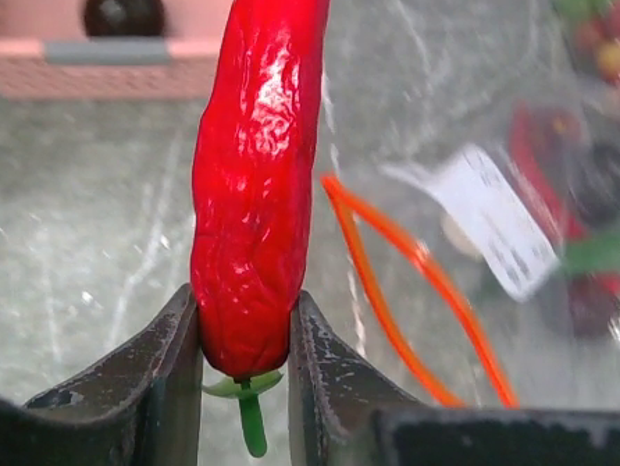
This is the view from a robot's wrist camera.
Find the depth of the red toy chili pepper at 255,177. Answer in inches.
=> 5.0 in
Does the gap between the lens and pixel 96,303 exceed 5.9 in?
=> Yep
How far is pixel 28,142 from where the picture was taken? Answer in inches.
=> 15.7 in
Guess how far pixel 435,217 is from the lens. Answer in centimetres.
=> 43.3 cm
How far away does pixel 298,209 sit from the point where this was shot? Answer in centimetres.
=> 13.2 cm
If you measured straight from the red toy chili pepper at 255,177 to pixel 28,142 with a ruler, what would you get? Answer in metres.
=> 0.343 m
